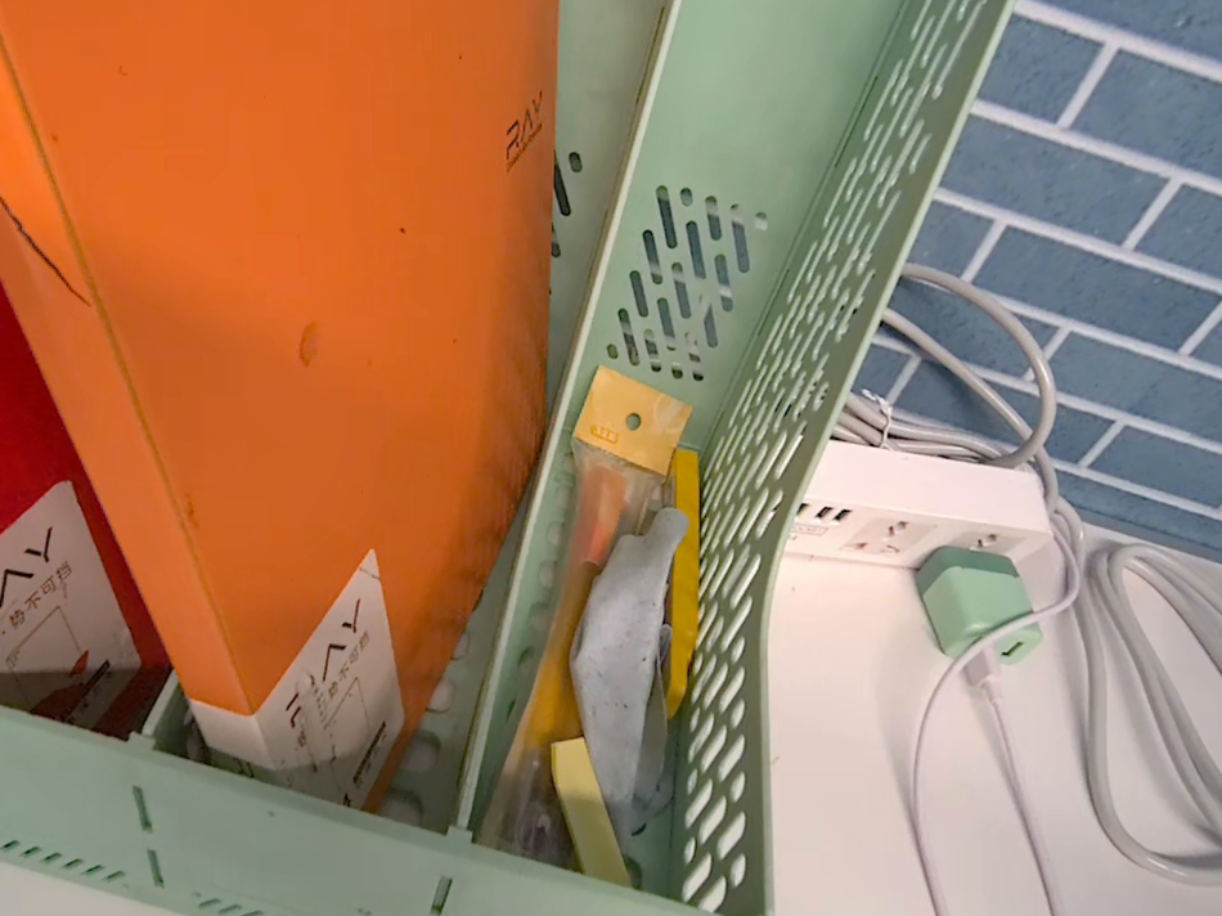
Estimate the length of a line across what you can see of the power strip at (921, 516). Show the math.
Actual size ≈ 5.6 cm
Opposite edges: (915, 568), (928, 457)
Apparent size = √((928 - 915)² + (568 - 457)²) = 112 px
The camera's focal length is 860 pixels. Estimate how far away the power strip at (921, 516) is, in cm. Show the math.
Distance = focal length × actual size / apparent size = 860 × 5.6 / 112 = 43.0 cm
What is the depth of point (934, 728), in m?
0.38
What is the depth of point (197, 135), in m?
0.15
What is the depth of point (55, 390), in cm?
15.8
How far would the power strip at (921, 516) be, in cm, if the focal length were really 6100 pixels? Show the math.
Distance = focal length × actual size / apparent size = 6100 × 5.6 / 112 = 305.0 cm
